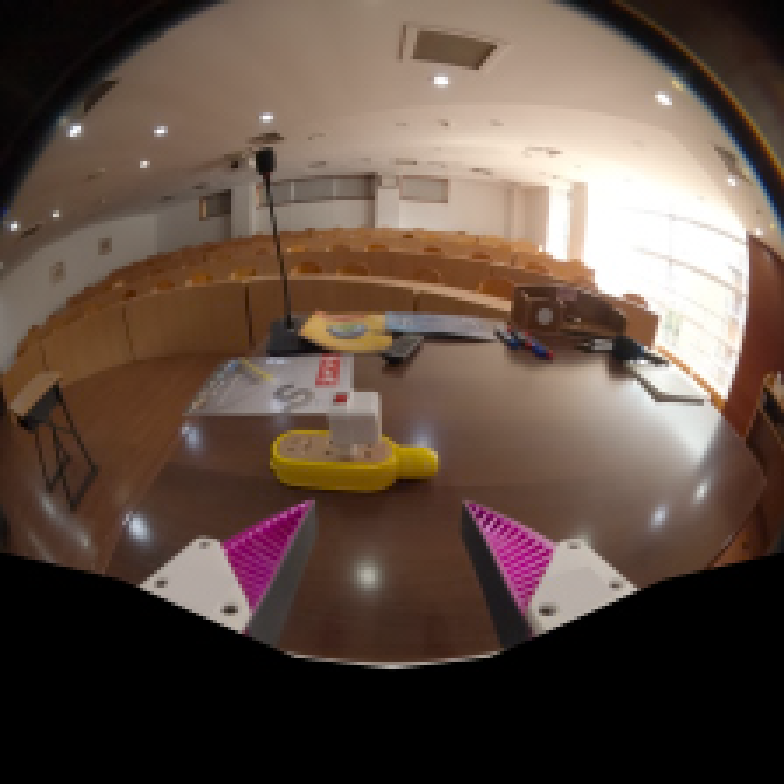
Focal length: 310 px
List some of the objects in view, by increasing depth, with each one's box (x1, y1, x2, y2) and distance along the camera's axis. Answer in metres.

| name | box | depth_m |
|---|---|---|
| yellow power strip | [270, 430, 438, 494] | 0.302 |
| black remote control | [382, 332, 424, 364] | 0.615 |
| black gooseneck microphone | [256, 147, 318, 357] | 0.631 |
| black gooseneck microphone | [612, 336, 668, 364] | 0.672 |

